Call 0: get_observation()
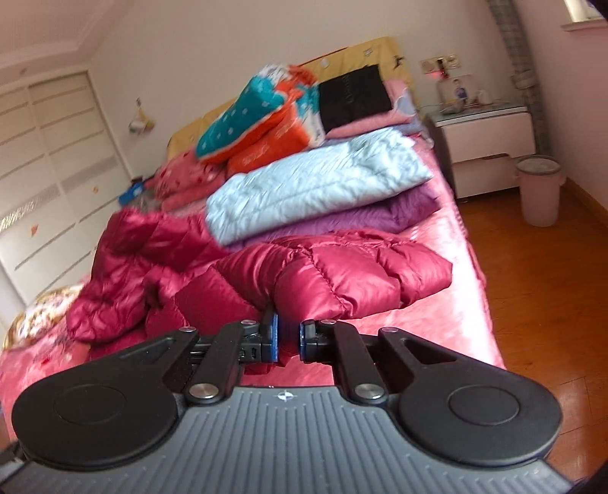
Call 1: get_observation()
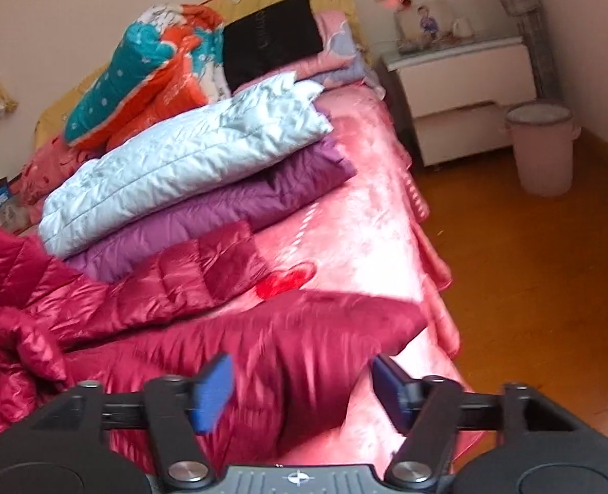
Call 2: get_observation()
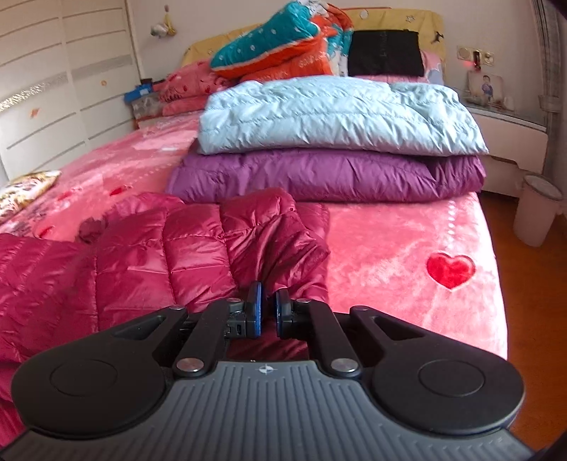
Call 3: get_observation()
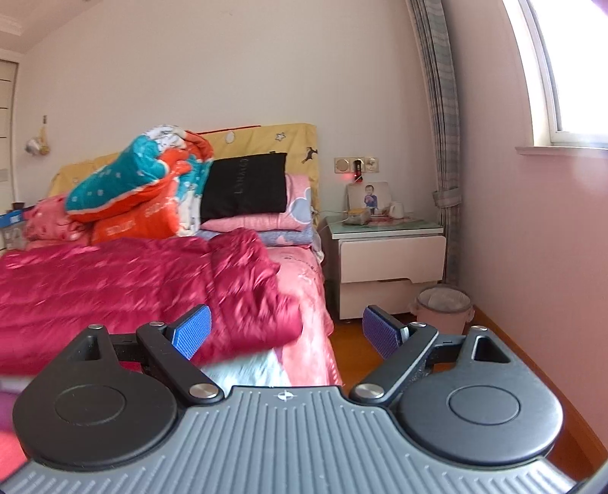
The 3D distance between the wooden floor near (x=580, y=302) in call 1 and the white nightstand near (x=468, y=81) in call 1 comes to 80.6 centimeters.
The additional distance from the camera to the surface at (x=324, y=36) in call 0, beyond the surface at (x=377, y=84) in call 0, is 19.9 centimeters.
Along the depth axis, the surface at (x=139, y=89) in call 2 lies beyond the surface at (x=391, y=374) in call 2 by 163.1 centimeters.
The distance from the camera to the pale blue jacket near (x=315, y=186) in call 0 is 41.4 centimeters.
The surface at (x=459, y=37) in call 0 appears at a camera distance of 99.0 centimeters.
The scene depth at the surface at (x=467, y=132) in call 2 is 27.6 centimeters.
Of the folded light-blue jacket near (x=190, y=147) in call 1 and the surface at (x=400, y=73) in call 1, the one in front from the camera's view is the folded light-blue jacket near (x=190, y=147) in call 1.
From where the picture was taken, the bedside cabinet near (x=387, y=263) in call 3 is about 122.4 centimeters away.
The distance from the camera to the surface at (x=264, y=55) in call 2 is 91.3 centimeters.
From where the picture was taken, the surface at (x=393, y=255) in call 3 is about 121.6 centimeters away.
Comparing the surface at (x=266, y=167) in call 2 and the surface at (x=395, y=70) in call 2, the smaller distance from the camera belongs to the surface at (x=266, y=167) in call 2.
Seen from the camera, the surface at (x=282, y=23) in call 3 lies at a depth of 114.0 centimeters.
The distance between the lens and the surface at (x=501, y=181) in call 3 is 91.9 centimeters.
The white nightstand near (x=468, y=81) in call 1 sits 110.3 centimeters from the camera.
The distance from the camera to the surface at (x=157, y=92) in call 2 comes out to 167.0 centimeters.
